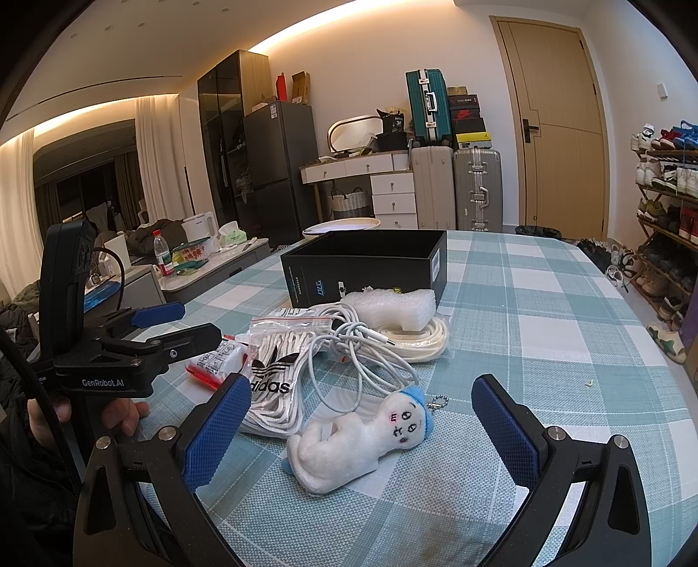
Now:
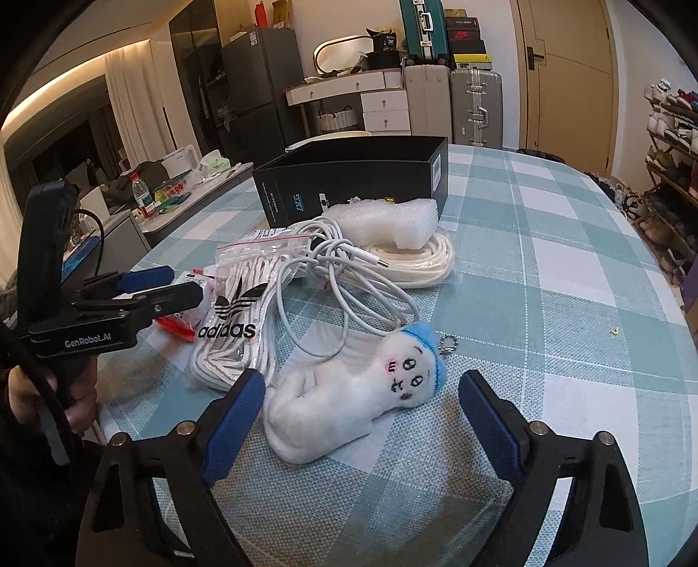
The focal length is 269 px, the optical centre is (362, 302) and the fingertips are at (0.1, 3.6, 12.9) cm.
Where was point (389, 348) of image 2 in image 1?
[390, 404]
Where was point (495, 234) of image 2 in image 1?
[486, 315]
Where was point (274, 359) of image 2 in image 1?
[302, 412]
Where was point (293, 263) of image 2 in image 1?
[319, 339]
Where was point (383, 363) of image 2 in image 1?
[387, 415]
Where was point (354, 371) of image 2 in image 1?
[365, 422]
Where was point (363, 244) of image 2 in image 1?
[375, 327]
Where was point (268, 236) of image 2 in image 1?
[294, 314]
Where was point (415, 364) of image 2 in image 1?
[410, 416]
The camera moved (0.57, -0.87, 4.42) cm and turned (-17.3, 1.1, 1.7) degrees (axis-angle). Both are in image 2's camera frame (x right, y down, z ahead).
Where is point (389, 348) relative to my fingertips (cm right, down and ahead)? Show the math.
In image 1: (390, 404)
Lens distortion: too large to triangulate
Depth ~ 11.8 cm
Right of the camera = (x - centre x) * depth / focal length = (389 - 362) * 11.8 / 269 = 1.2 cm
Down from the camera = (y - centre y) * depth / focal length = (348 - 302) * 11.8 / 269 = 2.0 cm
From the fingertips = (right, down, depth) - fingertips = (1.2, 2.0, 11.8) - (0.1, 3.6, 12.9) = (1.1, -1.6, -1.1) cm
Between the fingers? no
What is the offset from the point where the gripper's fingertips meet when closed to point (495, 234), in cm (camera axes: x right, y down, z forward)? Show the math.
In image 1: (486, 315)
Lens distortion: too large to triangulate
Depth ~ 22.5 cm
Right of the camera ~ 12.5 cm
Down from the camera ~ -6.4 cm
From the fingertips = (right, down, depth) - fingertips = (12.5, -6.4, 22.5) - (0.1, 3.6, 12.9) = (12.4, -10.0, 9.6) cm
Between the fingers? no
